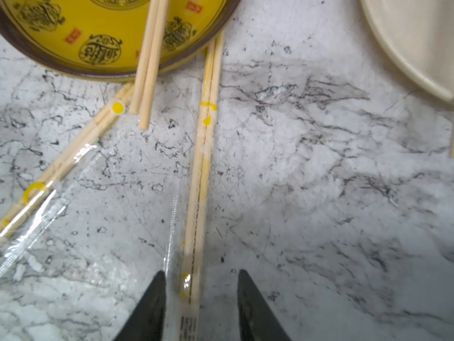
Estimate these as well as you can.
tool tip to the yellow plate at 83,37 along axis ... 7.5 cm
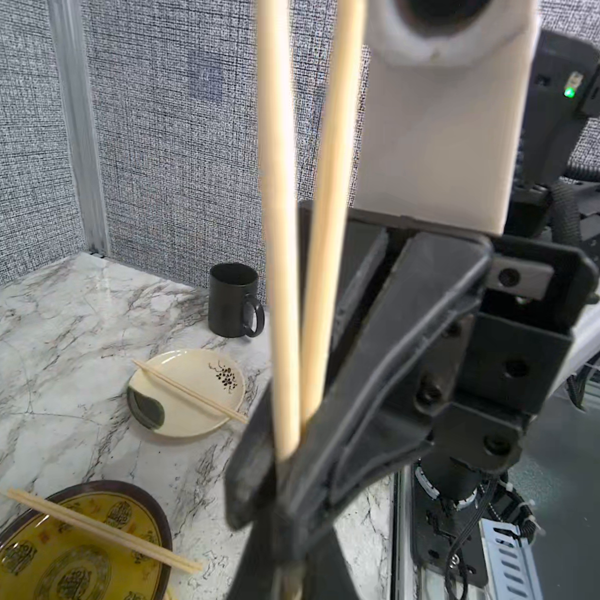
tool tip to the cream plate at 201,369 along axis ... 32.8 cm
